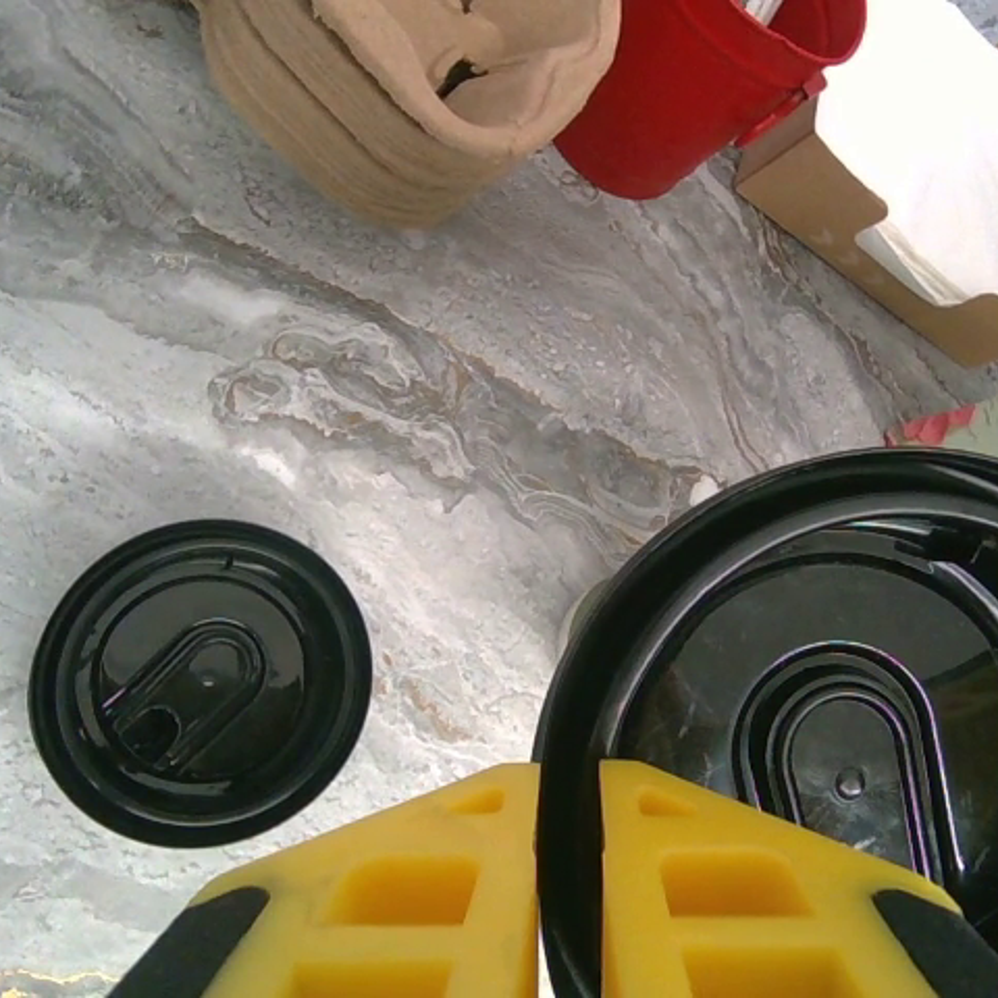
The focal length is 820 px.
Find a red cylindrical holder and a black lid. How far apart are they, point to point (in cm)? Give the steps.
Red cylindrical holder: pixel (701, 77), depth ≈ 32.5 cm
Black lid: pixel (202, 674), depth ≈ 24.1 cm
Difference across the image ≈ 27.5 cm
Depth difference = 32.5 − 24.1 = 8.4 cm
Distance = √(difference across the image² + depth difference²) = √(27.5² + 8.4²) = 28.8 cm
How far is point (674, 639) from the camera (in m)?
0.094
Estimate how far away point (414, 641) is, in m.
0.315
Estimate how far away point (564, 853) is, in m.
0.093
